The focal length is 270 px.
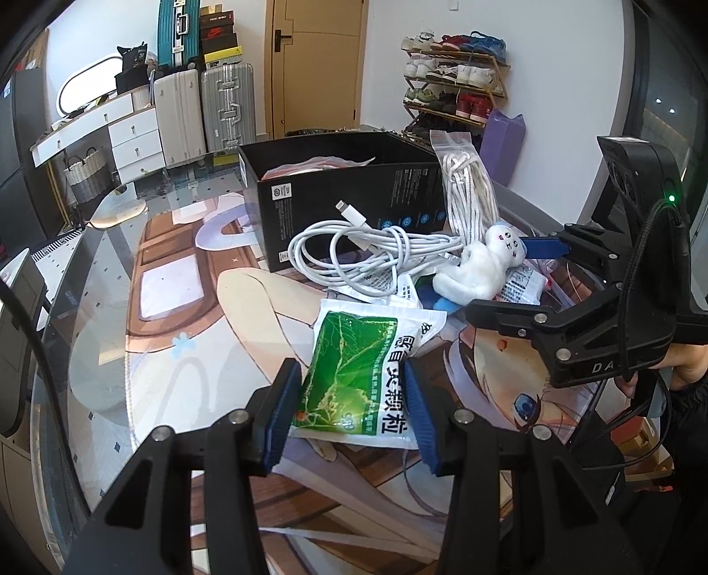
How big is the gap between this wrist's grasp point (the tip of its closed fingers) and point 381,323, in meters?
0.025

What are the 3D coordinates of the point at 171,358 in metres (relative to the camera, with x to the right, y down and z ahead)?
(-0.114, 0.041, 0.140)

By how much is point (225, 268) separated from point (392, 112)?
236.3 cm

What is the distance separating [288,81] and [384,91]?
2.729 feet

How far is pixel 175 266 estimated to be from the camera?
20.0 cm

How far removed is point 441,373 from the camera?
5.91 inches

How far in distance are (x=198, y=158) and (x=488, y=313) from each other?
6.318 ft

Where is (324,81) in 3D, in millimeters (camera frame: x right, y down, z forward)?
(-246, -1894, 1866)

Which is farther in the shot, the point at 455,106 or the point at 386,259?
the point at 455,106

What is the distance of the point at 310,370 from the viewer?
12.5 cm

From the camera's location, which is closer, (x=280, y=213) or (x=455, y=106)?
(x=280, y=213)

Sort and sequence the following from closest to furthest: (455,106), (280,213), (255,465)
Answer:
(255,465)
(280,213)
(455,106)

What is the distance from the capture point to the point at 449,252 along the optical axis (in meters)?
0.187

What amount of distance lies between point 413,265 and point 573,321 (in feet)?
0.364

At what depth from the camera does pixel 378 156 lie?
0.973ft

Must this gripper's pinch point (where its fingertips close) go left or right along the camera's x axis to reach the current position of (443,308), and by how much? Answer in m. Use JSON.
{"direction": "right", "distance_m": 0.060}

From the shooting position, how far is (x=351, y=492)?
100 millimetres

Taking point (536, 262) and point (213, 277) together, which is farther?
point (536, 262)

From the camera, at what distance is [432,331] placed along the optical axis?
0.133 meters

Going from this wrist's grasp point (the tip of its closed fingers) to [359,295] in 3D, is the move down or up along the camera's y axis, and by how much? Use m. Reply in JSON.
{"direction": "up", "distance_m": 0.034}

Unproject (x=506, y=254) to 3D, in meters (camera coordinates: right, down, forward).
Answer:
(0.112, -0.029, 0.173)

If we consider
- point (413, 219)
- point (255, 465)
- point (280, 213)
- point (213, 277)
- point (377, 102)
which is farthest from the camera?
point (377, 102)

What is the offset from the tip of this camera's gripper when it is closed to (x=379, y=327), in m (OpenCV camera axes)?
(0.014, -0.018, 0.005)

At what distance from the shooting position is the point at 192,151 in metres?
1.377

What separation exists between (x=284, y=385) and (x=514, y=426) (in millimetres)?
130

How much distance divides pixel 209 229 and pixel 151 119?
1.711 m

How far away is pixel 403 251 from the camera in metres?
0.173
